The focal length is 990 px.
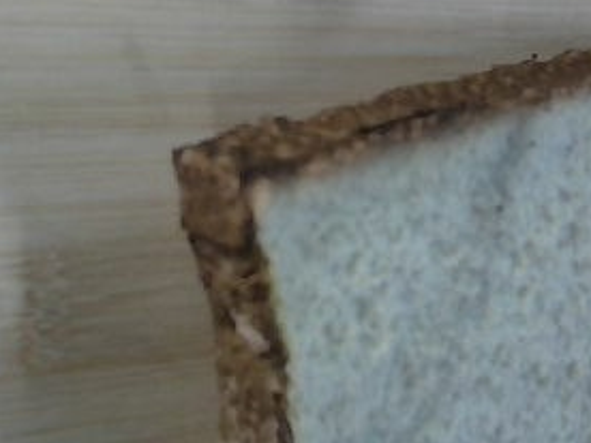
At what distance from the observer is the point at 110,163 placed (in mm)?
150

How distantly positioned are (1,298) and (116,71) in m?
0.039

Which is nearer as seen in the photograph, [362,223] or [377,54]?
[362,223]

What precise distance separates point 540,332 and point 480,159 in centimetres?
3.8

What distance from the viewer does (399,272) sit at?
0.148m

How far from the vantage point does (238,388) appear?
0.146 metres

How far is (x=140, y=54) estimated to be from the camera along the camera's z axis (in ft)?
0.486

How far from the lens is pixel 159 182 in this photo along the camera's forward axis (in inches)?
6.12

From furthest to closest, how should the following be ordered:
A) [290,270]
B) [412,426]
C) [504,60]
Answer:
1. [504,60]
2. [412,426]
3. [290,270]

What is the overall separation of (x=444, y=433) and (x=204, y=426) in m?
0.041

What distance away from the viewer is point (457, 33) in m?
0.176

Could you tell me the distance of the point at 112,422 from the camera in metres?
0.163

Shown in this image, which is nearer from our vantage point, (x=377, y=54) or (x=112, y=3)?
(x=112, y=3)

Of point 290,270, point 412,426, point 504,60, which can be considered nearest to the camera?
point 290,270

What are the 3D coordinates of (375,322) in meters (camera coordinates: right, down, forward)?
(0.012, 0.015, 0.147)

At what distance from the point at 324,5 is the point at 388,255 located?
44 mm

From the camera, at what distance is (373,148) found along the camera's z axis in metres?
0.139

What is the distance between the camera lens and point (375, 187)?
0.461ft

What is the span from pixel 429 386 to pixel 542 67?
0.200ft

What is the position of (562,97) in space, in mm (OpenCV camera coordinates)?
(43, -20, 162)

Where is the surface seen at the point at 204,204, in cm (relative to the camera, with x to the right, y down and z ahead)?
(-1.2, -0.2, 13.5)

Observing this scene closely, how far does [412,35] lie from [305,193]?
5.2 centimetres
